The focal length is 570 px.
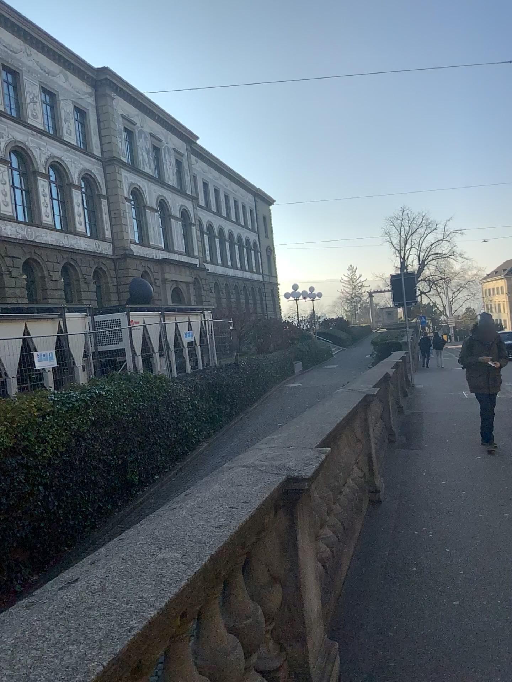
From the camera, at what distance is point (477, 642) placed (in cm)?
287

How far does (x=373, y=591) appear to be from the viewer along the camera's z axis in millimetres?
3455

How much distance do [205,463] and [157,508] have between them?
0.66 meters

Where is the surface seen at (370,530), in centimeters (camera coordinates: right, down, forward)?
(94, 160, 461)

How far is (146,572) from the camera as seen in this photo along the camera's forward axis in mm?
1281

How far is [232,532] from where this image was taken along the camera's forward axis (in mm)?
1616

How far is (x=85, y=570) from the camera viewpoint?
1.31m

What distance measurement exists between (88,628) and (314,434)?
2.24 meters

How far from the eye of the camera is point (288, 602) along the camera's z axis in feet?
7.56

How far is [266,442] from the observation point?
282 centimetres

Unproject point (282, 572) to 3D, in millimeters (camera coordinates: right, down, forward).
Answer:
(114, 979, 2318)

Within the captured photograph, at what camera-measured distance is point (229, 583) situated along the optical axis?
192 centimetres

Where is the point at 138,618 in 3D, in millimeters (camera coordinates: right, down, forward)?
(-224, 548, 1091)

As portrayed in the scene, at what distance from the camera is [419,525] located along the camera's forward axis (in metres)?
4.68
